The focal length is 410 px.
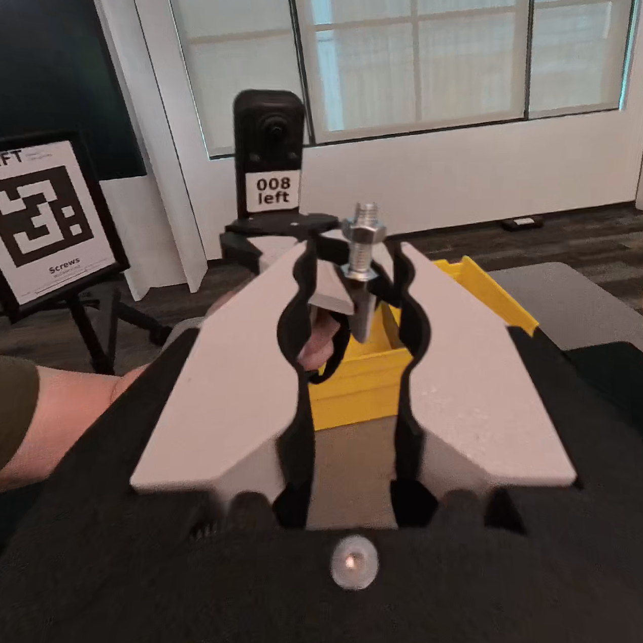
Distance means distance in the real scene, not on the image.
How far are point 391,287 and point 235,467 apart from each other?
119 mm

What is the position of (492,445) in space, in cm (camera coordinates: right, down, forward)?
(2.9, 2.0, 6.8)

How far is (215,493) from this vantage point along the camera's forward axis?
2.68 inches

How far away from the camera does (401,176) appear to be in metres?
2.795

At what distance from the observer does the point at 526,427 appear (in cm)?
7.0

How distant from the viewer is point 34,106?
1.247 metres

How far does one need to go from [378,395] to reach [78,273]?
2.363ft

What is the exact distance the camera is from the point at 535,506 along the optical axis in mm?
60

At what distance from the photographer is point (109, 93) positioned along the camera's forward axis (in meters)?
1.234

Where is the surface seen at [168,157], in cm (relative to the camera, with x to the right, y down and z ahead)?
(-92.8, -102.6, 253.7)

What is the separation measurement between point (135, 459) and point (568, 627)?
0.209ft

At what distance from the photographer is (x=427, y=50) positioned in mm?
2466

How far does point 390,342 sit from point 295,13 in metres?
2.616

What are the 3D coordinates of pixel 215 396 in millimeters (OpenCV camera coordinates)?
(-19, 13, 81)

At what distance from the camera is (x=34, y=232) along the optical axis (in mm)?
806

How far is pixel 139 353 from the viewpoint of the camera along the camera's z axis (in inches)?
84.75
